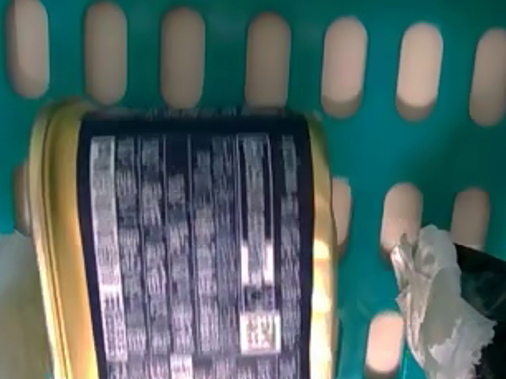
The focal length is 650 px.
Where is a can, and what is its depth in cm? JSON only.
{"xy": [184, 230], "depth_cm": 10.3}
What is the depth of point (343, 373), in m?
0.175
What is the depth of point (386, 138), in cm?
15.6
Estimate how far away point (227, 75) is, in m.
0.152
